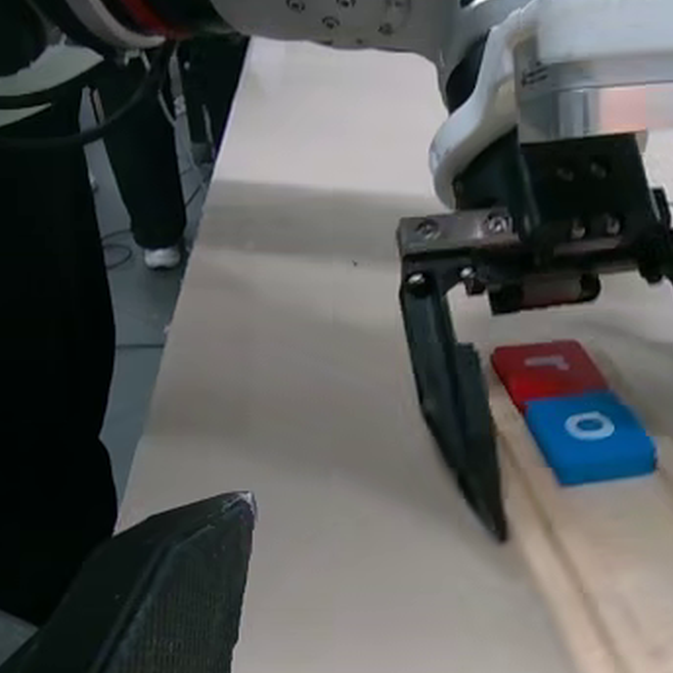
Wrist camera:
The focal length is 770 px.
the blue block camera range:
224 mm
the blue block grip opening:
31 mm
